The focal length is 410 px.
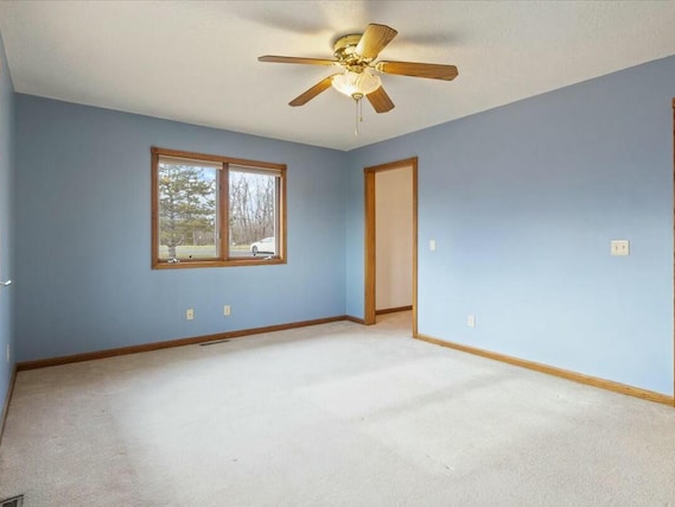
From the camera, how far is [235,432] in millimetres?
2389

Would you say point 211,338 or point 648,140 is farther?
point 211,338

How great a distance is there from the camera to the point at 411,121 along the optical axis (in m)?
4.30

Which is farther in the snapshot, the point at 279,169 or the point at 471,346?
the point at 279,169

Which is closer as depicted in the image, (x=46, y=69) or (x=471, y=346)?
(x=46, y=69)

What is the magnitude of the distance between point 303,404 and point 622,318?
244 centimetres

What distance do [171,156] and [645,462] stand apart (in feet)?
14.9

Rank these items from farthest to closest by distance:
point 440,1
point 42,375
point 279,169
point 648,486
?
point 279,169 > point 42,375 > point 440,1 > point 648,486

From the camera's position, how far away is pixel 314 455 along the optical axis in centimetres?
212

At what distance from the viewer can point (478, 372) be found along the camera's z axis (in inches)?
136

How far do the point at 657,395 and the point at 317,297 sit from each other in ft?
12.2

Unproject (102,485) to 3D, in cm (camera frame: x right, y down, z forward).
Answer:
(-108, 106, 189)

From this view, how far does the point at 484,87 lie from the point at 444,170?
1133mm

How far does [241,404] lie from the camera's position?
2797 mm

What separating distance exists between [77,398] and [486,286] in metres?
3.54

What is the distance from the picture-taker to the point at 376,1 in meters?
2.15

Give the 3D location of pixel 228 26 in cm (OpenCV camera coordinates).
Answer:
(-65, -134, 242)

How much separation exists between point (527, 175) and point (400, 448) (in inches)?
104

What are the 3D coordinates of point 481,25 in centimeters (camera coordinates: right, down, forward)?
(85, -135, 237)

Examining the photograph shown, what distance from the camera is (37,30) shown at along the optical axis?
8.21 feet

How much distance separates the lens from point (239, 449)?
2.20 m

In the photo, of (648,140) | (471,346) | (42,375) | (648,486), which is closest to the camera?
(648,486)

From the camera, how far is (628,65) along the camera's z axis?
2.87 m
